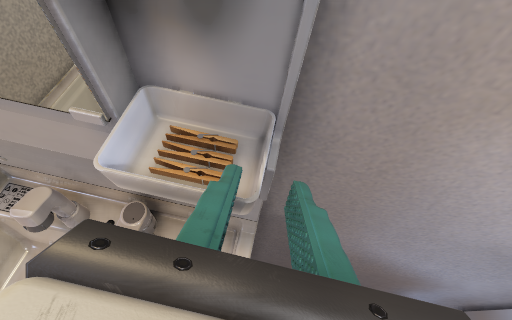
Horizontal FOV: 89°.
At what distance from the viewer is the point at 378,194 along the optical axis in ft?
1.305

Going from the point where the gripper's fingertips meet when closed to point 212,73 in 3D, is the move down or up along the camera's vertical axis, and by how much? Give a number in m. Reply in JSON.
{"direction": "up", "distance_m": 0.099}

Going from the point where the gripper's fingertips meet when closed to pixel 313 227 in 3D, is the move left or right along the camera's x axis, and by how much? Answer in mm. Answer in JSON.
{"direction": "right", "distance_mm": 21}

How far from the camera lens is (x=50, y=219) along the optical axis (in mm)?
448

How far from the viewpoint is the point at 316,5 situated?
0.551ft

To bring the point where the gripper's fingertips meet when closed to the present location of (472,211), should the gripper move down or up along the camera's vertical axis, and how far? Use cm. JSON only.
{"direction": "down", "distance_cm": 5.5}

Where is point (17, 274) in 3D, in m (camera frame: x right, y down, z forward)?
(-0.553, 0.265, 0.608)

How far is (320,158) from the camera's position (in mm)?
351

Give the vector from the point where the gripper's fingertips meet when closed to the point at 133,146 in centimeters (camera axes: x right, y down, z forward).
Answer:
(-12.5, -3.3, 7.1)

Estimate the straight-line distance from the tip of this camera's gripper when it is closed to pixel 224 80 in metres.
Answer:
0.116

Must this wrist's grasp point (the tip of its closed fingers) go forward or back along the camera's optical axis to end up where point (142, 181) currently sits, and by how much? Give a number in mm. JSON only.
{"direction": "forward", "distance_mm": 22}

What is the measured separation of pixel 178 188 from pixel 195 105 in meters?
0.098

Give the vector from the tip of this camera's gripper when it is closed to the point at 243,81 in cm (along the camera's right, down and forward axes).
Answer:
(-1.7, -9.2, 5.5)

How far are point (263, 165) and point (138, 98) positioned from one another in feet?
0.451

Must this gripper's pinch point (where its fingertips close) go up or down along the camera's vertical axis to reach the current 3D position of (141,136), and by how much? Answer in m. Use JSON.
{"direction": "up", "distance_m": 0.044}

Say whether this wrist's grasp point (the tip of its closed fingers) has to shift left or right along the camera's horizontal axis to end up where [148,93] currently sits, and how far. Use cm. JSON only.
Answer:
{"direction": "left", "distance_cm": 11.2}

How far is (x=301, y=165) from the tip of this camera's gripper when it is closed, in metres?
0.199

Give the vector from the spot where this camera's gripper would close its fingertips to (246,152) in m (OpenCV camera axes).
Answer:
(-0.015, -0.028, 0.086)

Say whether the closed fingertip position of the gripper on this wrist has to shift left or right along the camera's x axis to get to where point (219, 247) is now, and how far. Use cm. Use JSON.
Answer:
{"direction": "left", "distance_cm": 1.9}

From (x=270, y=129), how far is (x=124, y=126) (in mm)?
132
